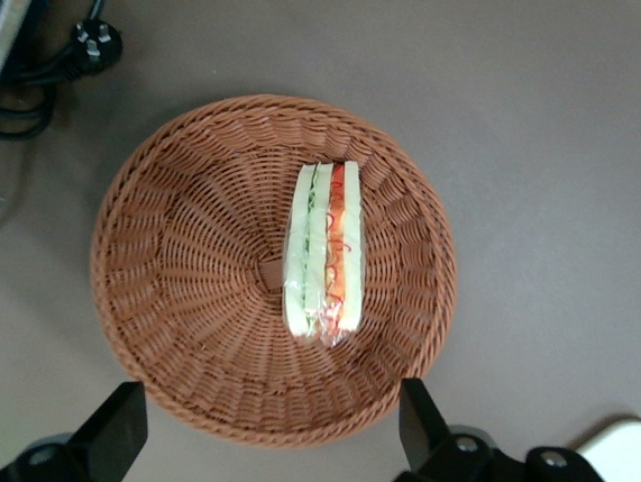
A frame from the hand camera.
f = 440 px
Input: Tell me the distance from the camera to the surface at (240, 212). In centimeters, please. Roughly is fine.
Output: approximately 38 centimeters
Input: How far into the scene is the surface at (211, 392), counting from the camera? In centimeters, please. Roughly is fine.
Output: approximately 39 centimeters
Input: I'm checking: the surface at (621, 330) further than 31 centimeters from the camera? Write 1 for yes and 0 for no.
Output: 1
